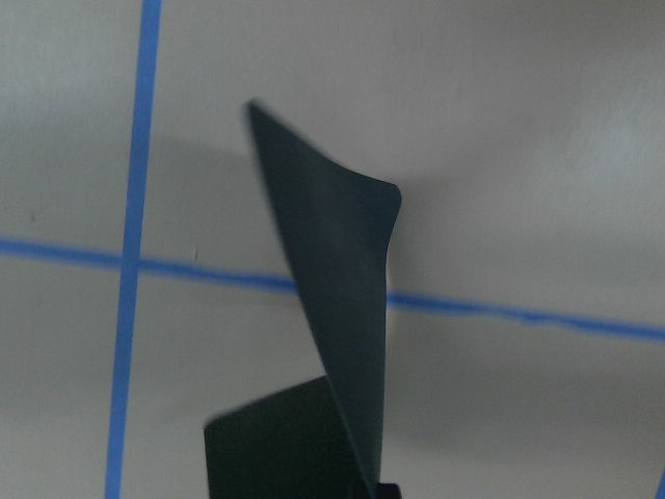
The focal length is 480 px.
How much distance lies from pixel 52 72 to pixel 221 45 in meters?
0.096

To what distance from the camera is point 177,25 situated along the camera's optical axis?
0.267m

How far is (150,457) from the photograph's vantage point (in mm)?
321

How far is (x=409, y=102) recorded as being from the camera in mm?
286

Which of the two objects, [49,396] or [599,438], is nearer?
[49,396]

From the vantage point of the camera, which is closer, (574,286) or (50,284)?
(50,284)

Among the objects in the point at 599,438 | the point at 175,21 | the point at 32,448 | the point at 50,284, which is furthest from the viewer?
the point at 599,438

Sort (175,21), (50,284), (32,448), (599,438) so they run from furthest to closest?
(599,438), (32,448), (50,284), (175,21)

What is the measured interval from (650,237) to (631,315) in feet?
0.176

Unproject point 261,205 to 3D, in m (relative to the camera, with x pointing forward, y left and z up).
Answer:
(0.292, 0.044, 0.026)

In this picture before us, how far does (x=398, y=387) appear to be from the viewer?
32.4 cm

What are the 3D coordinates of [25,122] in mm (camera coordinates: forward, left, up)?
(272, 175, 71)

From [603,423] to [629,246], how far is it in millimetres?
127

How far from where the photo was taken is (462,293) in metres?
0.313

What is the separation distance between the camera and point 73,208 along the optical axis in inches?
11.16

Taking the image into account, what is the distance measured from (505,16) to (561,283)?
170mm

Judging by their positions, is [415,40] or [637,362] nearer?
[415,40]

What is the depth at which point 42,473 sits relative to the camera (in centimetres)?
31.9

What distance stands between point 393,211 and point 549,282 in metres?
0.117

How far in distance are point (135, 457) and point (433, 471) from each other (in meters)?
0.204

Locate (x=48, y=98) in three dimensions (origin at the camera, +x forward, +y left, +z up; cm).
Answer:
(27.0, 16.1, 8.5)

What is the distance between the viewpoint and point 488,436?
0.334 m

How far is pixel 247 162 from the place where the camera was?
0.939 ft
